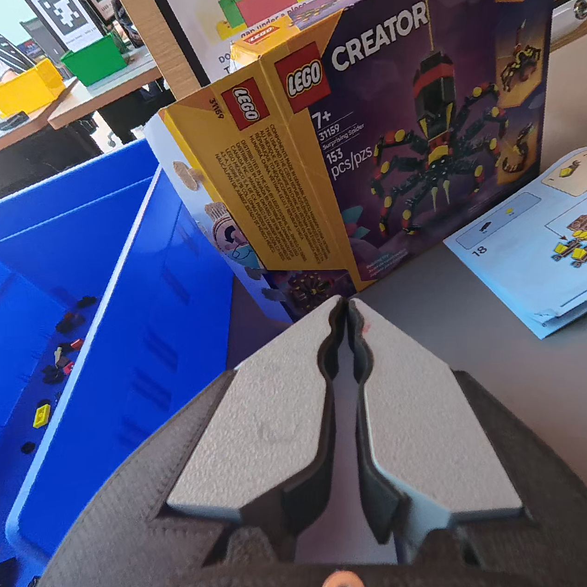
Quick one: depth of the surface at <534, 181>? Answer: It's about 9.3 inches away.
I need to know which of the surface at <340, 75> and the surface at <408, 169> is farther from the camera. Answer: The more distant is the surface at <408, 169>.
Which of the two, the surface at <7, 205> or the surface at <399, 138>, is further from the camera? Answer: My answer is the surface at <7, 205>.
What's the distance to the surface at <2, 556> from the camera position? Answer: Approximately 8.7 inches.
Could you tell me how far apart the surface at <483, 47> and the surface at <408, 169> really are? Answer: Around 2.6 inches.
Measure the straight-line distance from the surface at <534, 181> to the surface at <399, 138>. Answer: Straight line: 4.3 inches.
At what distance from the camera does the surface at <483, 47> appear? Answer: About 7.6 inches from the camera.
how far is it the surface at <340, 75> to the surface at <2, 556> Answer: About 12.2 inches, straight-line.
